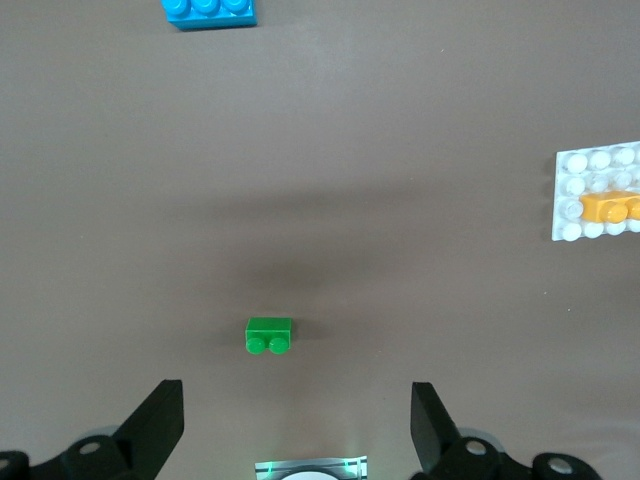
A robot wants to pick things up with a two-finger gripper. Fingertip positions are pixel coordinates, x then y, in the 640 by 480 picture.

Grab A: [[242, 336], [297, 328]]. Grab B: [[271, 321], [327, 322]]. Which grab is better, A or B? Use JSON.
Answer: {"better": "A", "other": "slips"}

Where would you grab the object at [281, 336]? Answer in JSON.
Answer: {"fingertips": [[240, 334], [297, 332]]}

